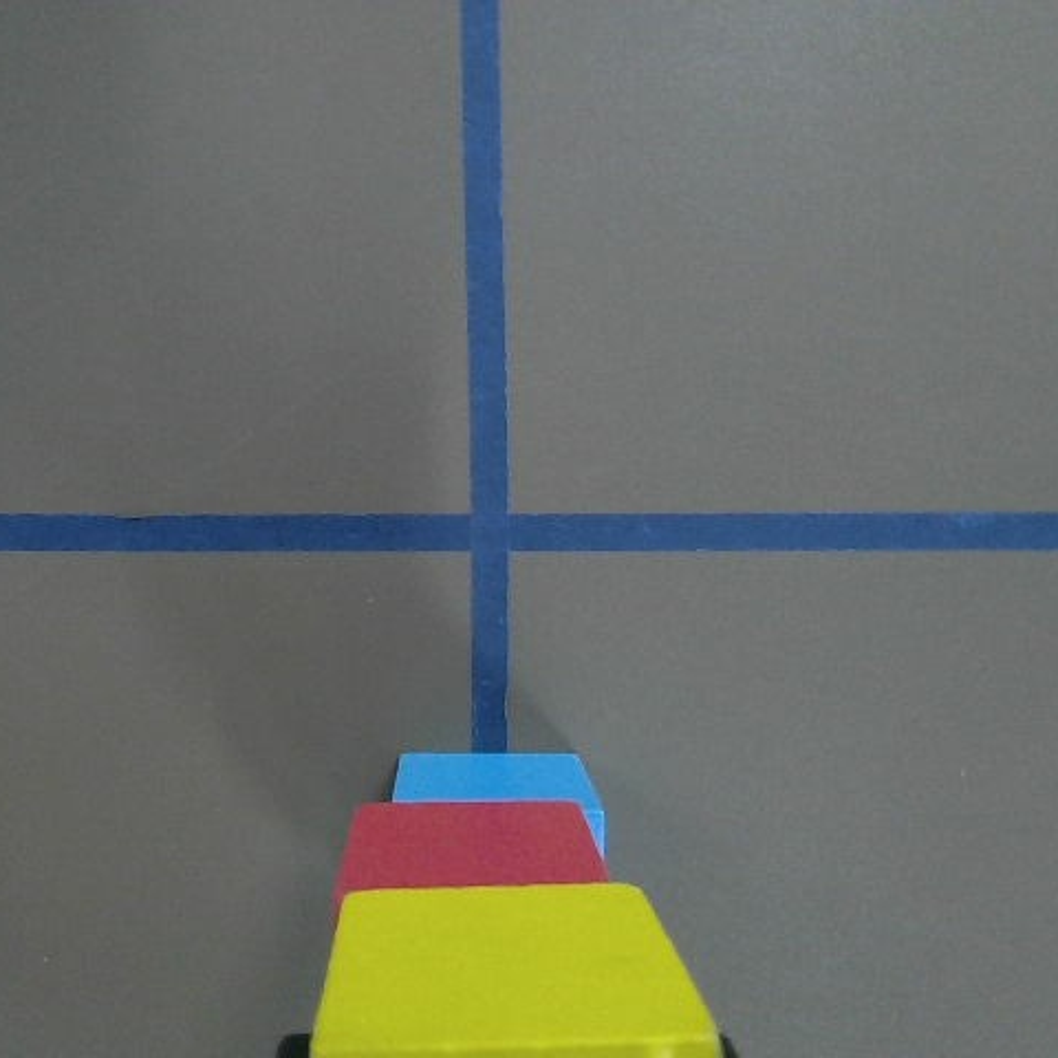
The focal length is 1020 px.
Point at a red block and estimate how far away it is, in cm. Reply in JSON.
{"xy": [404, 843], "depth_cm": 20.4}
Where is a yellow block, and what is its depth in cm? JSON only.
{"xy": [508, 970], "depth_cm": 14.2}
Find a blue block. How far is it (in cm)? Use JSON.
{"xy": [428, 776], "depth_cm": 25.9}
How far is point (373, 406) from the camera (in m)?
0.27
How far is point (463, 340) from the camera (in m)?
0.27
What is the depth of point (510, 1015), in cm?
13.2
